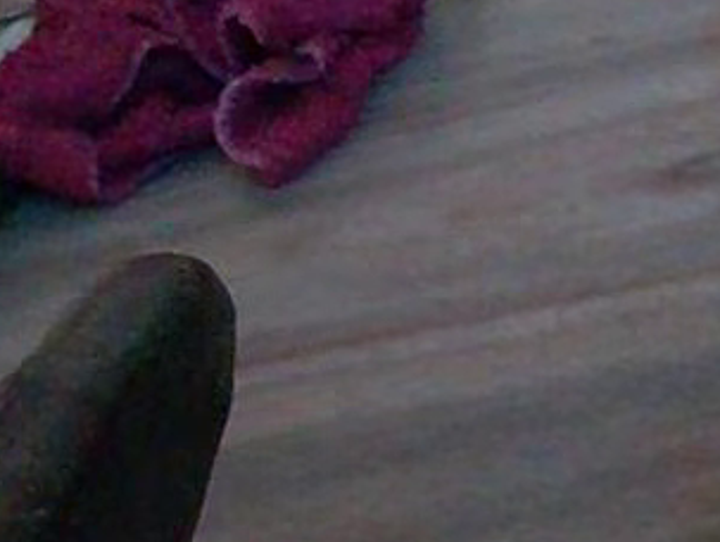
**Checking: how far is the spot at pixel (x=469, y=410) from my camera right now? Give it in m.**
0.156m

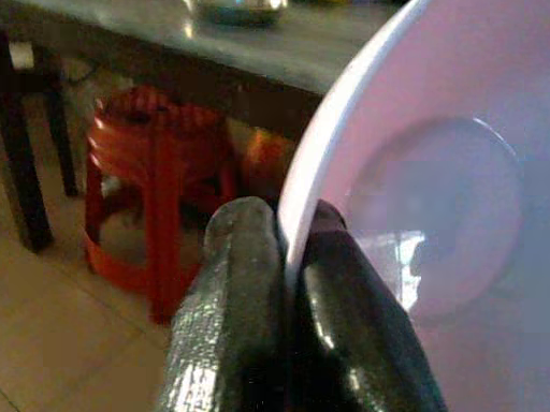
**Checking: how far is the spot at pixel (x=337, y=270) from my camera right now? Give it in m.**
0.065m

